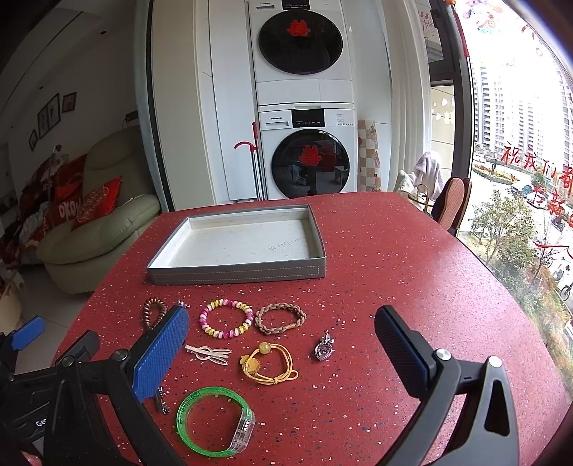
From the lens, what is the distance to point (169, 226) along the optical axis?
0.555 meters

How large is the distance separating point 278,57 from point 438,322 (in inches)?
55.83

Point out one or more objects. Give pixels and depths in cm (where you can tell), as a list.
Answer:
- yellow hair tie (269,364)
- pale flat clip (210,353): 22.1 cm
- braided brown bracelet (280,318)
- silver pendant (324,347): 21.8 cm
- green bangle (215,421)
- red speckled table (394,251): 36.3 cm

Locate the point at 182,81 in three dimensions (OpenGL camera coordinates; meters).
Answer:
(-0.489, 0.810, -0.795)

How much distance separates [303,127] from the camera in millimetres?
1186

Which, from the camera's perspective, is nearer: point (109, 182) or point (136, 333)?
point (136, 333)

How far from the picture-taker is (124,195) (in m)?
1.233

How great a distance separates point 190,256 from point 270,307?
0.693 feet

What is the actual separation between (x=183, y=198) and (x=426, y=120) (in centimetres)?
139.8

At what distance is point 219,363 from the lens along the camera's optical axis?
212 millimetres

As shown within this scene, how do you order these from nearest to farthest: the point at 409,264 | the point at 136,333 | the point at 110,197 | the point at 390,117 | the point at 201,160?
the point at 136,333, the point at 409,264, the point at 201,160, the point at 110,197, the point at 390,117

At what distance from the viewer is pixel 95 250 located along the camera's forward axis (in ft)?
2.775

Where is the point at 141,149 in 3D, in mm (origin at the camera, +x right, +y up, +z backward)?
(-1016, 693, -1265)

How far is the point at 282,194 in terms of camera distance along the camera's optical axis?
1413mm

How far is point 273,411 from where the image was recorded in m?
0.163

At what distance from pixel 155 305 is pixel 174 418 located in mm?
187

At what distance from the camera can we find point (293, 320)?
0.857 feet

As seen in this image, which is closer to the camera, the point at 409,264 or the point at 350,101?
the point at 409,264
